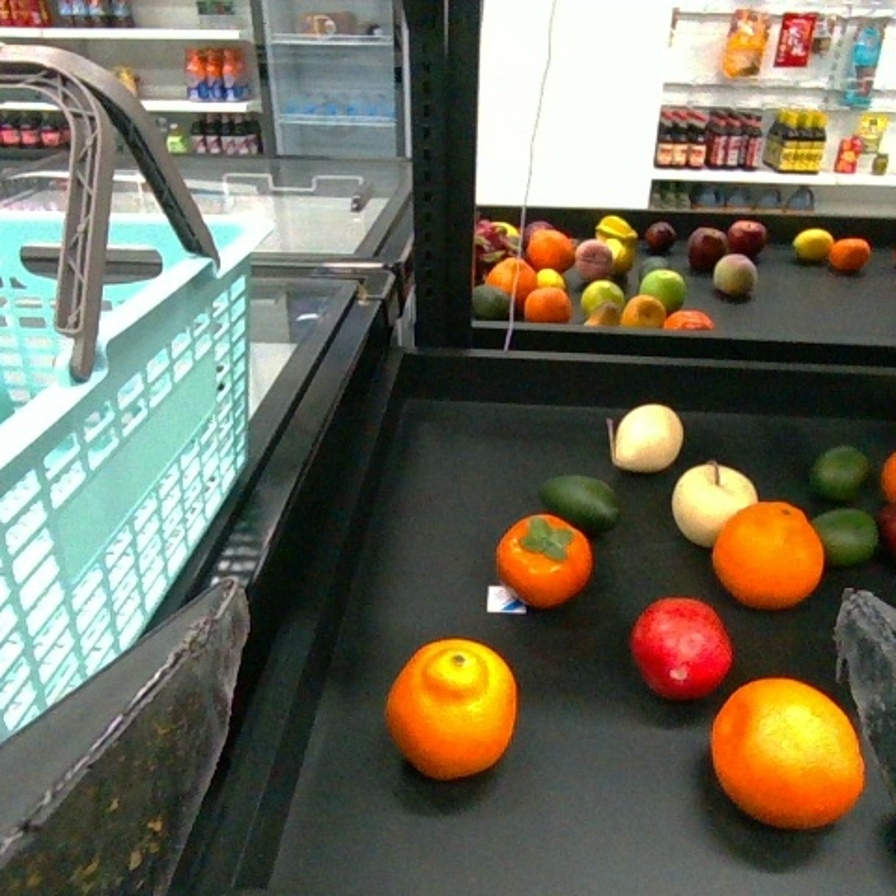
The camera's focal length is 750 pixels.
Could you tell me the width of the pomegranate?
Around 75 mm across.
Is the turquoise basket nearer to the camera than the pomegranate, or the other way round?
Looks like the turquoise basket.
